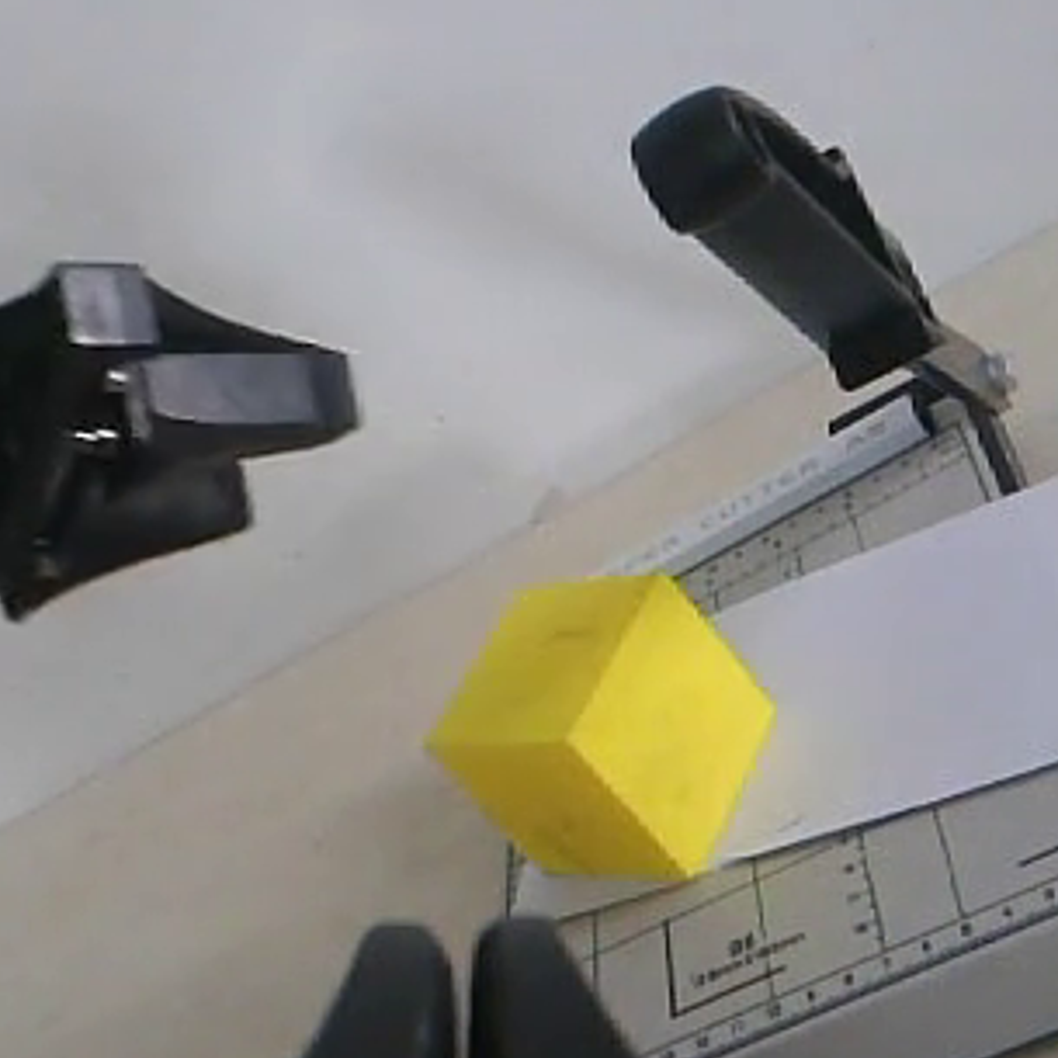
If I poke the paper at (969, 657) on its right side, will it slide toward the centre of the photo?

yes

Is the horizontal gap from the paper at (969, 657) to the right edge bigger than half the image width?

no

